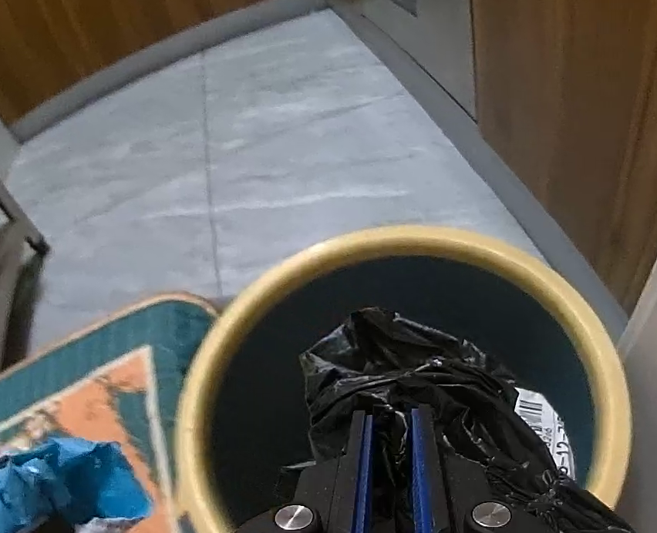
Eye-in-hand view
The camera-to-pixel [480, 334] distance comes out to 34.2 cm.
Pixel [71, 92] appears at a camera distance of 141.5 cm.
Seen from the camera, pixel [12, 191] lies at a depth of 123.3 cm.
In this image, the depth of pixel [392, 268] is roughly 33.2 cm.
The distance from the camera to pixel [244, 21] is 142.9 cm.
